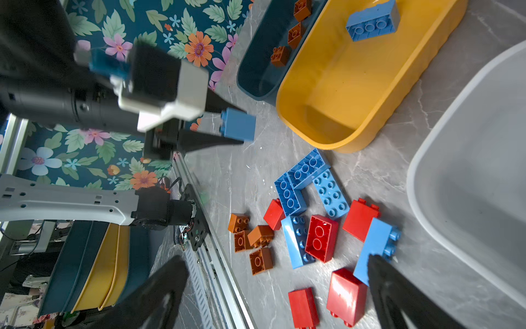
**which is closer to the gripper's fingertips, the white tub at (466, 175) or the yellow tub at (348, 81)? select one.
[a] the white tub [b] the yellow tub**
[a] the white tub

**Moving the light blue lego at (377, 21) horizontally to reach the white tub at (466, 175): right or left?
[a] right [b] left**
[a] right

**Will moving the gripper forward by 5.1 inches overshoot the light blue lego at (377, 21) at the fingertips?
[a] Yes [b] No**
[b] No

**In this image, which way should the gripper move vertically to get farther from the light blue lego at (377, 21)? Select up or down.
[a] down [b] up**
[a] down

